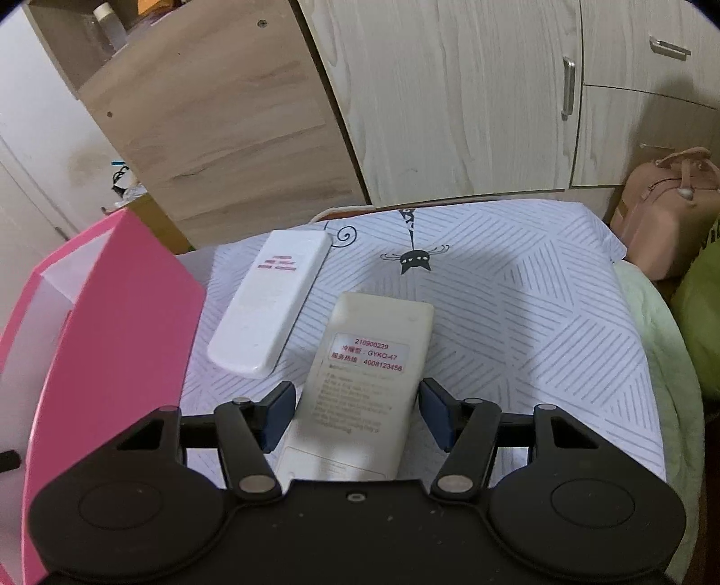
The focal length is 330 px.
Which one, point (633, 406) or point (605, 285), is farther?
point (605, 285)

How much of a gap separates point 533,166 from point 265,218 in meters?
0.547

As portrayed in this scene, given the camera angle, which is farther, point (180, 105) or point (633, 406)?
point (180, 105)

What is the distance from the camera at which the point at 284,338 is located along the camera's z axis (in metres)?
0.221

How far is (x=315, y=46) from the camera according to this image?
14.95 inches

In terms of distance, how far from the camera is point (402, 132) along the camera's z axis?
0.473 meters

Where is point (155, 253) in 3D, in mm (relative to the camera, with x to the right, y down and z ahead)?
(-154, -46, 224)

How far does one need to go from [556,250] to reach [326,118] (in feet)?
1.428

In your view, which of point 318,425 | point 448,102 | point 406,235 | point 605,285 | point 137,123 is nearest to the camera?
point 318,425

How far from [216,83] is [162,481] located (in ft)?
1.899

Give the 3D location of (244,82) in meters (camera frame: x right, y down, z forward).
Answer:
(-0.178, -0.367, 0.422)

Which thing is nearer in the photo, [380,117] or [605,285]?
[605,285]

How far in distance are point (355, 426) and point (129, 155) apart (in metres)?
0.723

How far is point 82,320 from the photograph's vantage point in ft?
0.498

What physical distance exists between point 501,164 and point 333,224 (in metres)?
0.398

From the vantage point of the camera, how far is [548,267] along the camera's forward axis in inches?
7.83

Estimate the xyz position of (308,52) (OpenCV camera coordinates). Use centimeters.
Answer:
(-7.0, -38.3, 38.2)

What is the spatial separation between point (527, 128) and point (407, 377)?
0.515m

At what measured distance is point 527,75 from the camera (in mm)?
355

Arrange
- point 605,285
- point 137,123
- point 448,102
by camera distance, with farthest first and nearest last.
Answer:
1. point 137,123
2. point 448,102
3. point 605,285

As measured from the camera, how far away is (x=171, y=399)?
219 millimetres

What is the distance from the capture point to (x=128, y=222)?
19.6 centimetres

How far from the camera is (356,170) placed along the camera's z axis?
57.3cm
